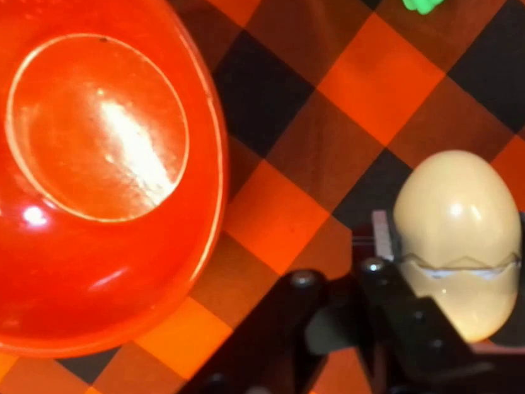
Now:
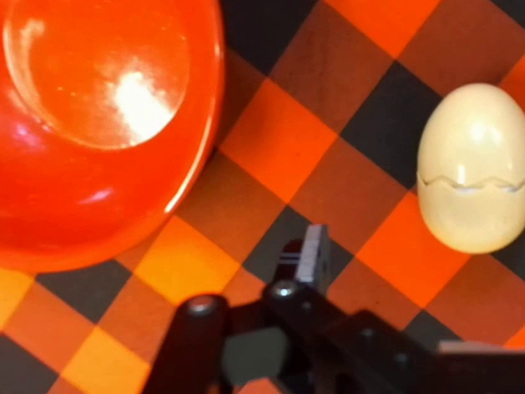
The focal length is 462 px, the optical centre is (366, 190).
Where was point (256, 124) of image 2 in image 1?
[252, 201]
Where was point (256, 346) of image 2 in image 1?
on the gripper
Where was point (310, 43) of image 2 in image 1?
[305, 130]
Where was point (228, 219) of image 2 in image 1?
[223, 287]
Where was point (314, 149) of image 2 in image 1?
[308, 225]
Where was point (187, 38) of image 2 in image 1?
[187, 122]
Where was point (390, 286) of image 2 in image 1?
hidden
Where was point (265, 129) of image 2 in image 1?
[261, 206]
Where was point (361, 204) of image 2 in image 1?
hidden
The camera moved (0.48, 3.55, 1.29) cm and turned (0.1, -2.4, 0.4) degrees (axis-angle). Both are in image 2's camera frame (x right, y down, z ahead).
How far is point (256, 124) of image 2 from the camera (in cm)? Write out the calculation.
Same point in image 1: (252, 201)
Lens distortion: small
With the camera's turn undone = (252, 201) rotated by (-0.1, 2.4, -0.4) degrees = (272, 202)
Shift in y = 202 - 124 = 78 px
Pixels from centre = 202 - 190 = 12 px
Depth = (focal length * move down - pixels from centre * move ahead) / shift = (462 * 3.55 - 12 * 1.29) / 78 = (1640.1 - 15.48) / 78 = 1624.62 / 78 = 20.8 cm
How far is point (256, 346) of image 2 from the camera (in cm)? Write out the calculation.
Same point in image 1: it moves with the camera, so can't triangulate
Depth ≈ 11.1 cm
